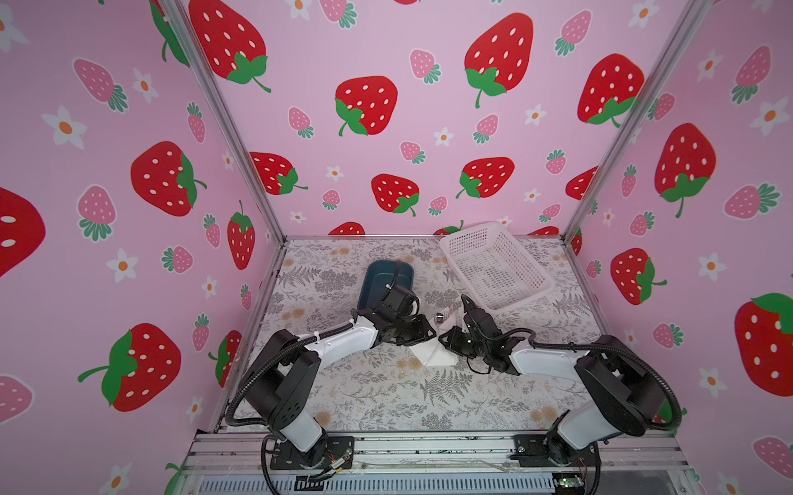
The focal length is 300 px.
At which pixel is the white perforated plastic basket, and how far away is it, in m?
(497, 273), 1.123 m
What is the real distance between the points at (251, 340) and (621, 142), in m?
1.33
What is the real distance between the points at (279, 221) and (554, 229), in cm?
113.4
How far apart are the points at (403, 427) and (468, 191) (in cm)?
81.4
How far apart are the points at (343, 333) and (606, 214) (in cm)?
98.9
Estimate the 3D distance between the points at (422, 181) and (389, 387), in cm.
69.8
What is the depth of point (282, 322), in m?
1.00
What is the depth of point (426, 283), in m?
1.10
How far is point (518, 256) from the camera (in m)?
1.08
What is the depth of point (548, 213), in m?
1.20
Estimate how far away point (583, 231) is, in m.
1.21
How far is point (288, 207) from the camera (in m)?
1.16
